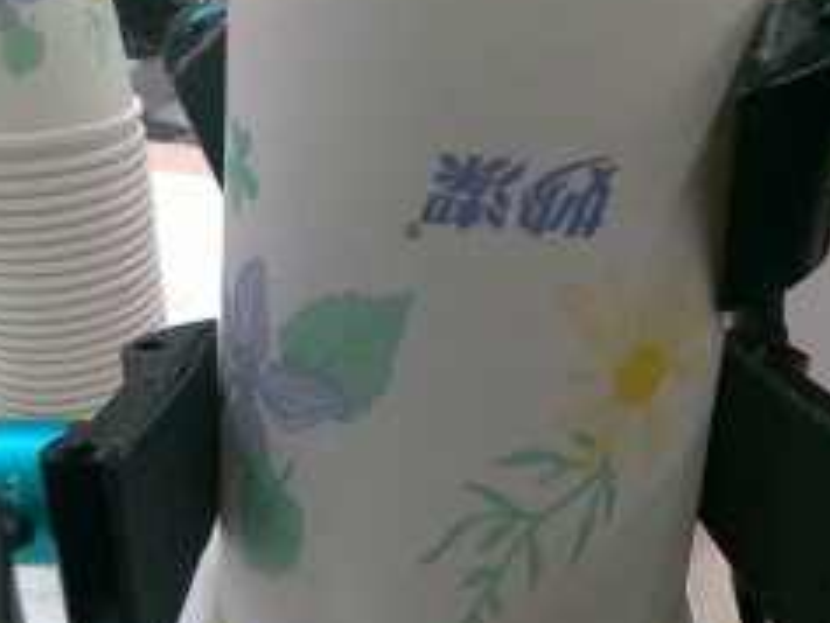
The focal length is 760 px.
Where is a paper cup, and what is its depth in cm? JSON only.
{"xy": [471, 323], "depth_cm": 6.9}
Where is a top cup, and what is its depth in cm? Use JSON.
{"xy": [1, 8], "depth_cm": 20.7}
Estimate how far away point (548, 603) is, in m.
0.078
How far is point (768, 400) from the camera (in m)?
0.082
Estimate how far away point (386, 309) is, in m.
0.070
